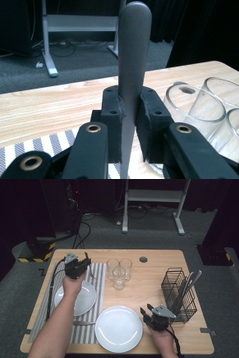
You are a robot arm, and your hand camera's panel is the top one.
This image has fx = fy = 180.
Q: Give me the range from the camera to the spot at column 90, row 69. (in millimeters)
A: 1742 mm
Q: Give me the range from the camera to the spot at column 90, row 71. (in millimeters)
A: 1718 mm
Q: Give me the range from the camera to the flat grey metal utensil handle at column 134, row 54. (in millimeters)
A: 91 mm
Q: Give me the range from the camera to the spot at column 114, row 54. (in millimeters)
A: 2155 mm
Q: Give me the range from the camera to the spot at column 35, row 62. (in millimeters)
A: 1687 mm
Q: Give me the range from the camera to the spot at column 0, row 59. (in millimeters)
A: 1531 mm
